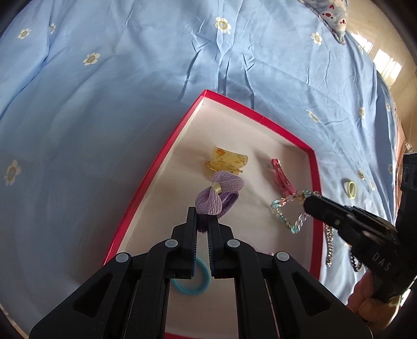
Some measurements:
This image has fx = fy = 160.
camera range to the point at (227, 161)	16.6 centimeters
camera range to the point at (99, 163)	15.5 centimeters
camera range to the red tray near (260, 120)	22.9 centimeters
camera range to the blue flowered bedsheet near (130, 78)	25.6 centimeters
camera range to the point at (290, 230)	16.5 centimeters
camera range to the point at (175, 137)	16.7 centimeters
